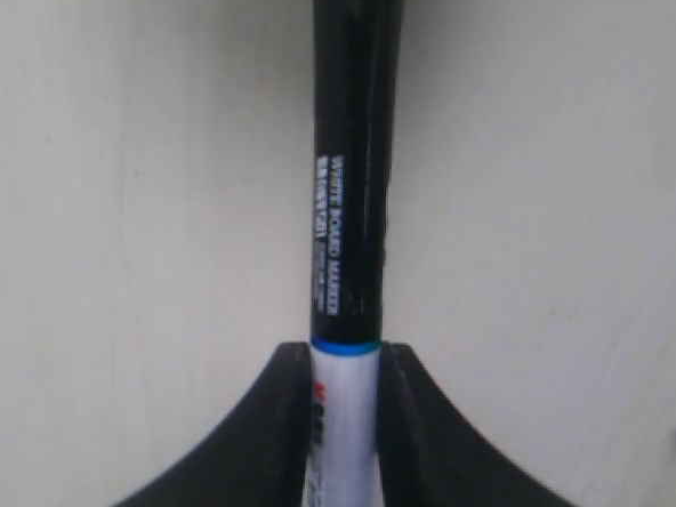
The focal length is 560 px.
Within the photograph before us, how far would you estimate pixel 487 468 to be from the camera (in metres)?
0.07

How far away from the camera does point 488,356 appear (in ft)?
0.49

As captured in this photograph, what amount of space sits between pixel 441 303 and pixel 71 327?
0.10 m

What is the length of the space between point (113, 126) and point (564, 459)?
15.1cm

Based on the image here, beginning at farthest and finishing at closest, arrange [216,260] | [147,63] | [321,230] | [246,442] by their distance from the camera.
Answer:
[216,260]
[147,63]
[321,230]
[246,442]

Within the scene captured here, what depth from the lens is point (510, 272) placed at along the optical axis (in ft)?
0.44

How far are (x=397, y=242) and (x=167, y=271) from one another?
0.202 ft

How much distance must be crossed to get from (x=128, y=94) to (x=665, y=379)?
0.15 metres

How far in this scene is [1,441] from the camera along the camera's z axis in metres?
0.20

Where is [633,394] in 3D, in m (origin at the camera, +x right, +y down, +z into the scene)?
(0.077, 0.037, 0.149)

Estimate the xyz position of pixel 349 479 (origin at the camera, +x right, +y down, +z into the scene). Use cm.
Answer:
(0.2, 4.3, 11.0)

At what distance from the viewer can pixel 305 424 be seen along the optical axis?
0.10 m

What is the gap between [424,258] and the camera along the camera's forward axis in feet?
0.45

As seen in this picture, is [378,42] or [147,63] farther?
[147,63]

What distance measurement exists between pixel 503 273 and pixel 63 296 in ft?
0.39

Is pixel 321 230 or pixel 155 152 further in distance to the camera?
pixel 155 152

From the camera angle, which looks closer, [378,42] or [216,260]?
[378,42]

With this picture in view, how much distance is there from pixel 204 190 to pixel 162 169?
1.1cm

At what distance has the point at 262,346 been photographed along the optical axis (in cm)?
15.8

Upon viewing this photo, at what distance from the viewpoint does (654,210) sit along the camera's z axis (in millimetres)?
122

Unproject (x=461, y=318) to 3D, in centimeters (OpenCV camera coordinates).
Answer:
(3.2, 1.6, 14.4)

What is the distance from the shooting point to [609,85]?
4.33 inches

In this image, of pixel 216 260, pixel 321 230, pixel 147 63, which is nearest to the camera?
pixel 321 230
